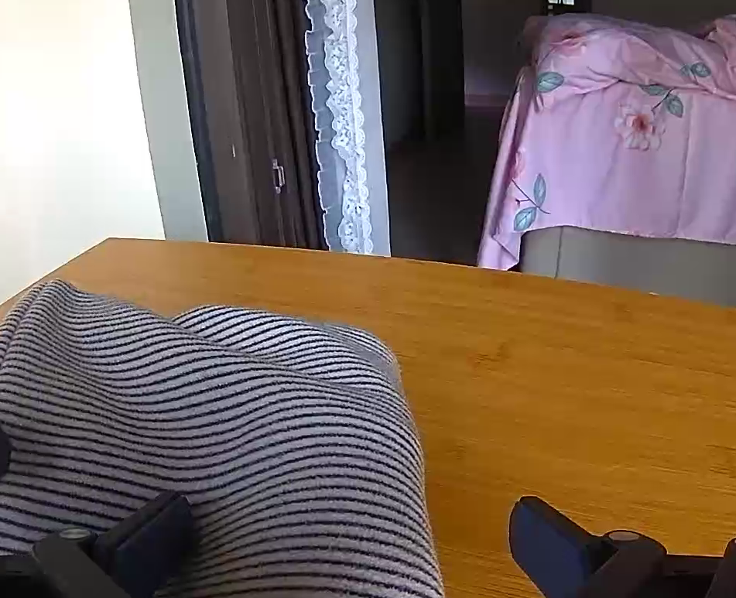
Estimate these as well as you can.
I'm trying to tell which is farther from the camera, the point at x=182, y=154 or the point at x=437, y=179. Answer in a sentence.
It's the point at x=437, y=179.
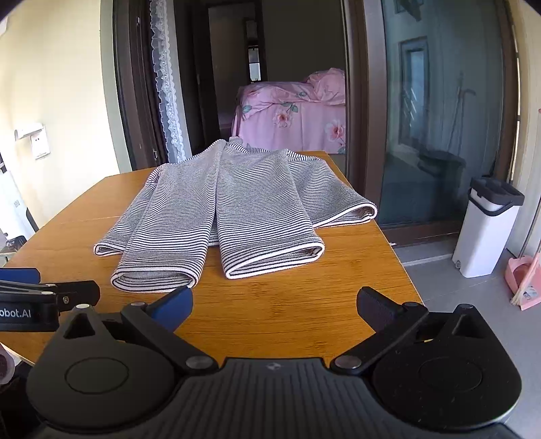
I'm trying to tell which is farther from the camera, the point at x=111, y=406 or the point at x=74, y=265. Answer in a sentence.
It's the point at x=74, y=265.
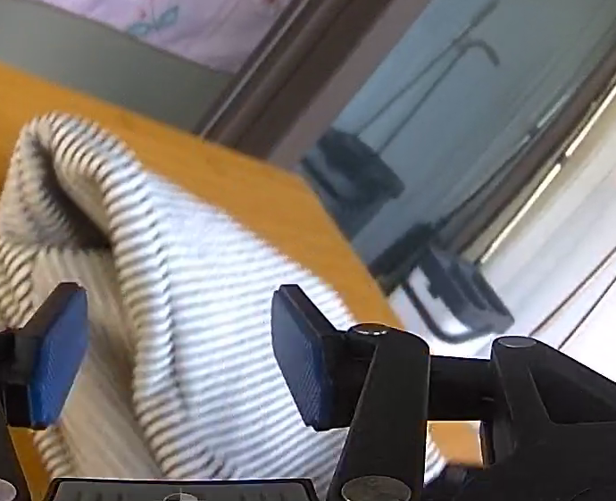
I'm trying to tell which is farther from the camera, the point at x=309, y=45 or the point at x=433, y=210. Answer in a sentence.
It's the point at x=433, y=210.
